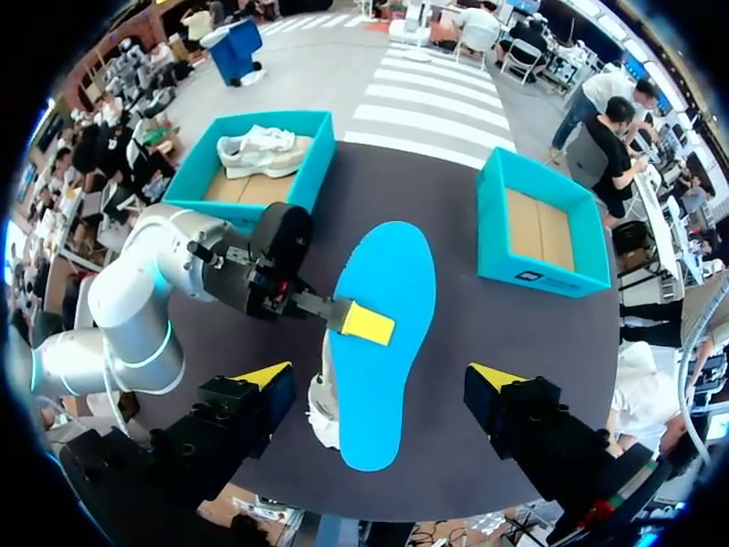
### I want to know how far the shoe at pixel (321,403) is from the camera. [inches] Just the number.
12.1

### Which has the larger distance to the camera, the insole at pixel (376,393) or the point at (573,317)?
point at (573,317)

### camera to the point at (551,141) distance pls
[inches] Just the number.
73.8

### Give me the range from the camera to the point at (419,181). [inches] Just the number.
22.9

